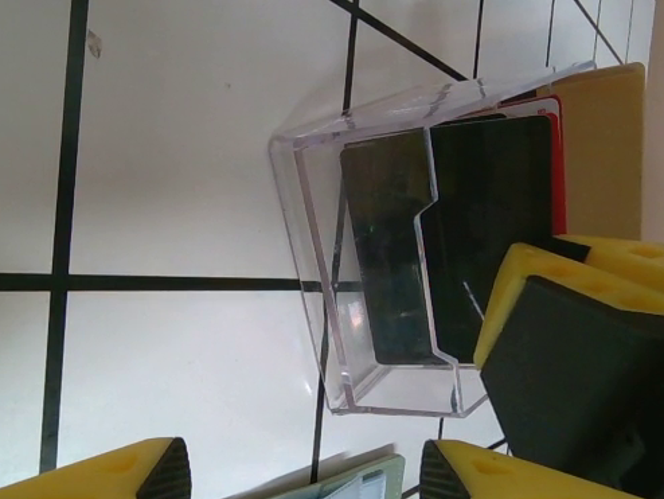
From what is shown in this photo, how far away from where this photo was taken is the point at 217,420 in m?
0.158

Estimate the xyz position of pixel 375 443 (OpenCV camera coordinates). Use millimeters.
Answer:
(19, 84, 228)

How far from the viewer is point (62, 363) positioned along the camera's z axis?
0.120 meters

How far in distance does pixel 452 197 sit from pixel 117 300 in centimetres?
10.4

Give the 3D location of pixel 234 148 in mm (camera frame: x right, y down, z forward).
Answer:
(-29, -30, 157)

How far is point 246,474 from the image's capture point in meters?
0.169

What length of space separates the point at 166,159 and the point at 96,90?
0.079 feet

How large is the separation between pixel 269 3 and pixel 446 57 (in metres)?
0.113

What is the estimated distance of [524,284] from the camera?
0.140m

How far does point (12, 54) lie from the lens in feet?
0.355

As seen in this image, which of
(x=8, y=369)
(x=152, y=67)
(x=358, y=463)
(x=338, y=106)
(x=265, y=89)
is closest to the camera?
(x=8, y=369)

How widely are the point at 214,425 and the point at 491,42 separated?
238 millimetres

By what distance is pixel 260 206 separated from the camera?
16.6cm

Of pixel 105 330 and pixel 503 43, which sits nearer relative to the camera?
pixel 105 330

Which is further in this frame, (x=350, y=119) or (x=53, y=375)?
(x=350, y=119)

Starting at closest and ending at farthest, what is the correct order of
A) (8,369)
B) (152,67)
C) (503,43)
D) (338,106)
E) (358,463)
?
(8,369) → (152,67) → (338,106) → (358,463) → (503,43)

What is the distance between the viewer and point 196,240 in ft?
0.486

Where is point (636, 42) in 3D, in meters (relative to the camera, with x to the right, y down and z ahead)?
(0.291, -0.198, 0.532)

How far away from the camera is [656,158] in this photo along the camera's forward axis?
614 millimetres

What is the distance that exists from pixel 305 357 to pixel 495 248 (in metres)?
0.074

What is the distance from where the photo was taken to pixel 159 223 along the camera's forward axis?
13.8cm

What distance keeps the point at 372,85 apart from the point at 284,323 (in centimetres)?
9.8

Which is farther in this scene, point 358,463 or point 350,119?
point 358,463
